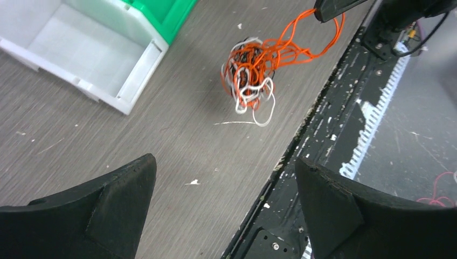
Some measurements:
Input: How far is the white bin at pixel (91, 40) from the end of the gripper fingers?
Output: 0.324 m
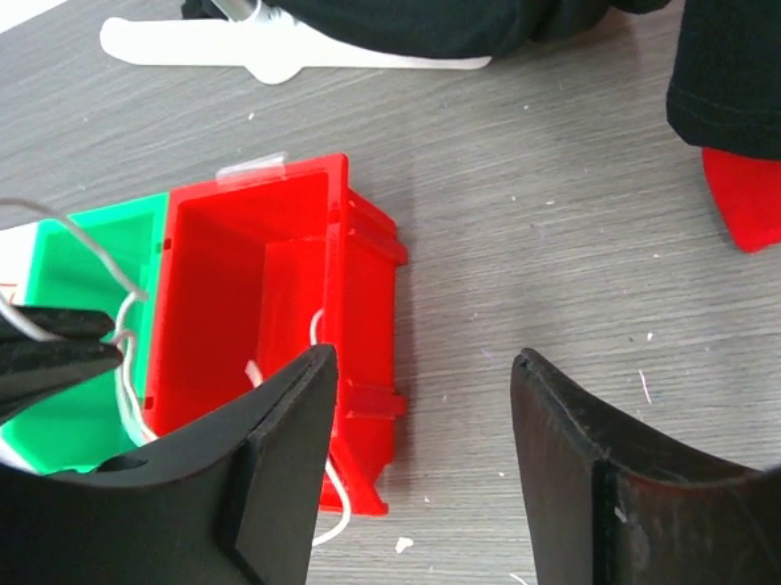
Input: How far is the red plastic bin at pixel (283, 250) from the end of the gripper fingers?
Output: 0.260 m
